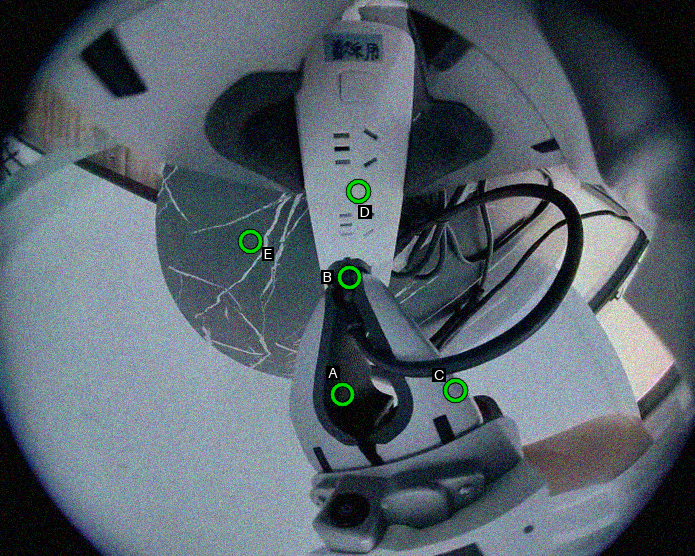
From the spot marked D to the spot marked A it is 4.6 inches.
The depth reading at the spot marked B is 4.1 inches.
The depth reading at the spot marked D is 3.4 inches.
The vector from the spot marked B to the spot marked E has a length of 3.5 inches.
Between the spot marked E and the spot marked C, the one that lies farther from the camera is the spot marked E.
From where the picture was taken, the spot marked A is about 3.2 inches away.
